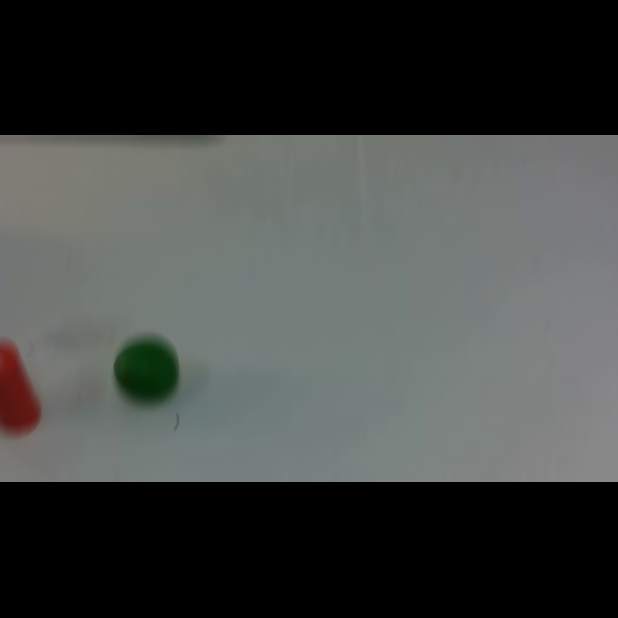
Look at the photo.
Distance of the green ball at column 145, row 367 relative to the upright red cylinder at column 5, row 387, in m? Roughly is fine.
About 0.09 m.
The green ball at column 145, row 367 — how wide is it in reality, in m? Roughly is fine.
About 0.04 m.
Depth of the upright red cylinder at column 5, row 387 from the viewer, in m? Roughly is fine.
About 0.45 m.
